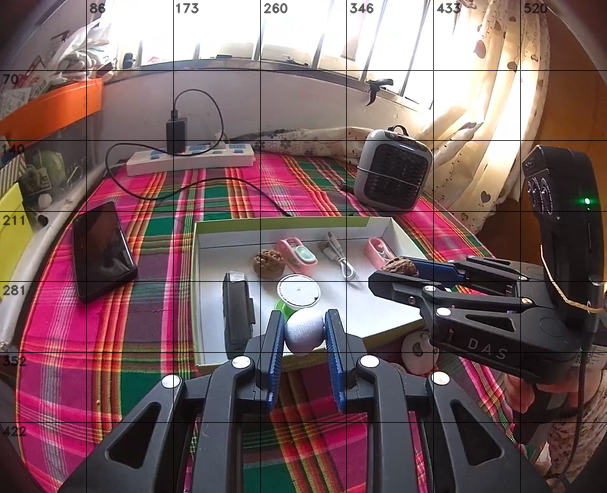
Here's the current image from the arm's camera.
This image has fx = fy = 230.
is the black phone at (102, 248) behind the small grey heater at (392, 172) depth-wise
no

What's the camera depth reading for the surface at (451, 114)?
0.459 meters

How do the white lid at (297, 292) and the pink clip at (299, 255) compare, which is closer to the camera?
the white lid

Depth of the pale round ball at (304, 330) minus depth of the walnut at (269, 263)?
-0.102 meters

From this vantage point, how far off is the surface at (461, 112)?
0.448 meters

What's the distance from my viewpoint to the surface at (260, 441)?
0.118 meters

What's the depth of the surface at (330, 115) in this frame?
0.512 meters

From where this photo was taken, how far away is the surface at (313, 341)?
0.107 meters

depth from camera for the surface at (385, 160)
0.324 meters

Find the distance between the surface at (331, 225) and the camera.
0.267 meters

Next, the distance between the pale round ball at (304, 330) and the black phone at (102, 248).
0.242 meters

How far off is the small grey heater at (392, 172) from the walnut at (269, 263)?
0.253 meters

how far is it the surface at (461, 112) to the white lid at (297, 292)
0.680 meters

